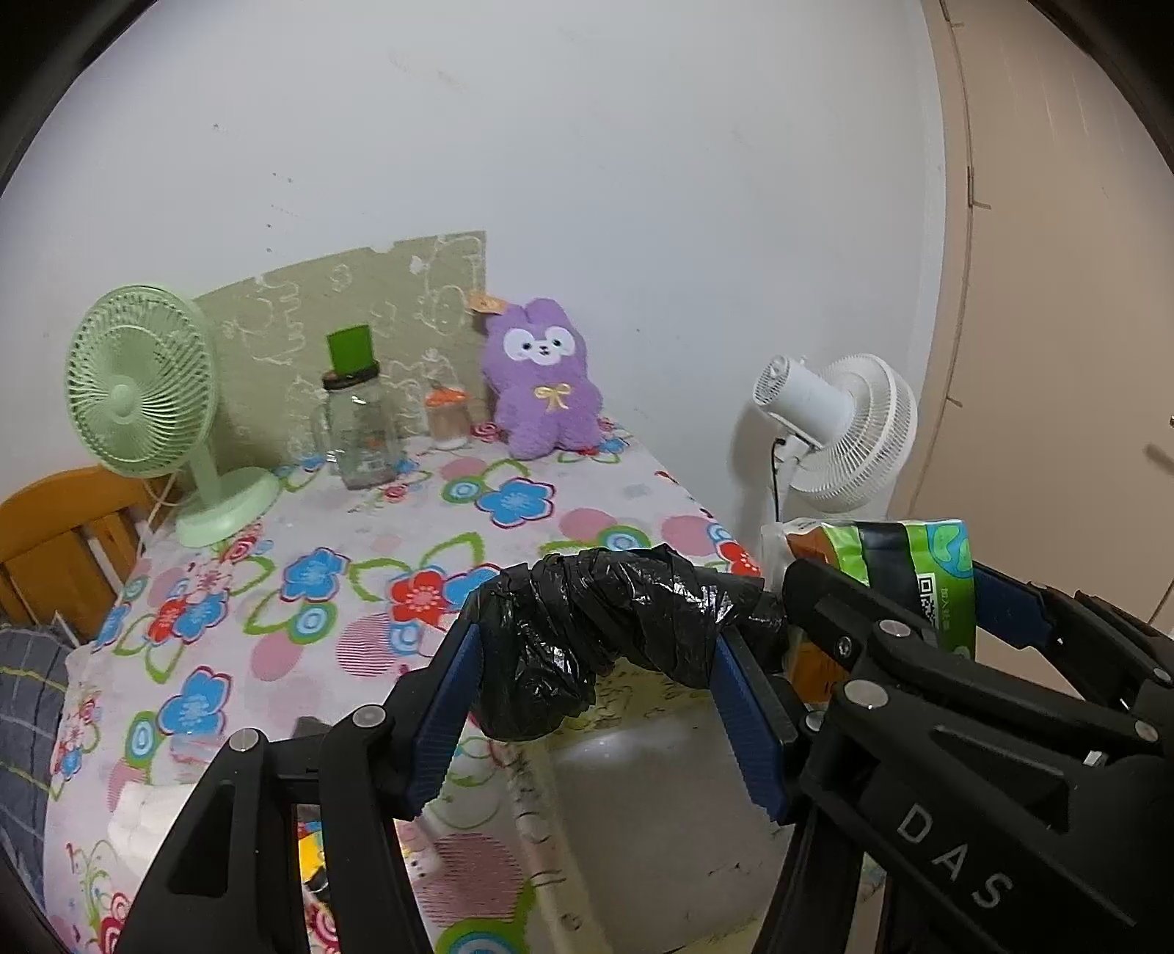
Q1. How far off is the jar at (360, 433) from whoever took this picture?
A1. It's 45.6 cm away.

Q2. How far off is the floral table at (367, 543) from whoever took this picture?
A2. It's 40.5 cm away.

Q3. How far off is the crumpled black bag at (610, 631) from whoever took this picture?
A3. It's 11.5 cm away.

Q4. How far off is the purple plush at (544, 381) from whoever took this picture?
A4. It's 52.3 cm away.

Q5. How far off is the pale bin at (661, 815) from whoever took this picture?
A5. It's 19.5 cm away.

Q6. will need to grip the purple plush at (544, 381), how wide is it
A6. It measures about 12.4 cm.

